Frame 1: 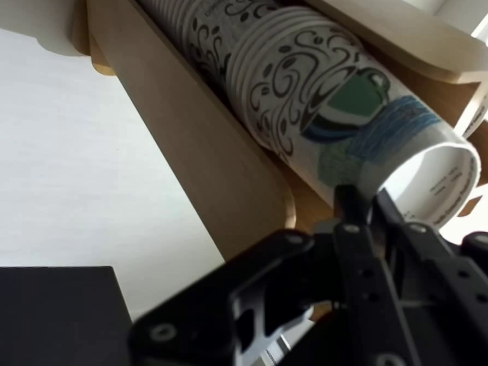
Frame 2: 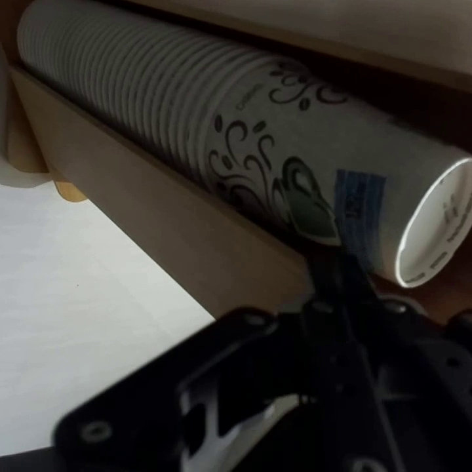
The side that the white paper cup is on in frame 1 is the right.
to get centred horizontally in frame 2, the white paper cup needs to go left.
